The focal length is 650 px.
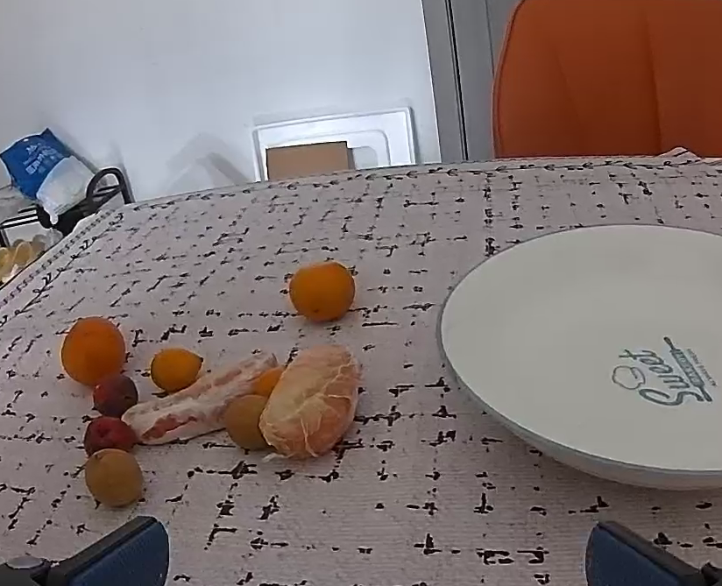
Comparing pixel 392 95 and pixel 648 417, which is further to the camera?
pixel 392 95

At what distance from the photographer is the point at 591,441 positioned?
10.01 inches

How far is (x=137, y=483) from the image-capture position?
26.6cm

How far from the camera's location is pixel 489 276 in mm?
333

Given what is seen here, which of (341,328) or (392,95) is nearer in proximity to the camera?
(341,328)

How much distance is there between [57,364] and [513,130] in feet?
1.880

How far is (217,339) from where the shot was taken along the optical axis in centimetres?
39.0

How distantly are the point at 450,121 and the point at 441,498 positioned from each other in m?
1.632

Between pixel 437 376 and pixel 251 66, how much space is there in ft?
5.477

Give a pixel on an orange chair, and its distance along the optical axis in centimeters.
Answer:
(658, 79), 79.3 centimeters

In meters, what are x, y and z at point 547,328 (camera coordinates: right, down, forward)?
(0.095, 0.017, 0.324)

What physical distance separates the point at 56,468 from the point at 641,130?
2.590 feet

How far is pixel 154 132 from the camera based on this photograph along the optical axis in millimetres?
1931

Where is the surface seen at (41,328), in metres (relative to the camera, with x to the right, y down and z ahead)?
(-0.234, 0.021, 0.440)

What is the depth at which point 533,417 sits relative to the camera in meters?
0.266

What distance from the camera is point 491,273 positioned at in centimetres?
33.5

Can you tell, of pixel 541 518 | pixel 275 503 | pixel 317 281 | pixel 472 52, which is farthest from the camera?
pixel 472 52

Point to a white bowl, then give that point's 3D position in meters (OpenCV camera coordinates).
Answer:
(531,333), at (0.085, 0.019, 0.320)

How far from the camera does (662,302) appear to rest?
32.8cm
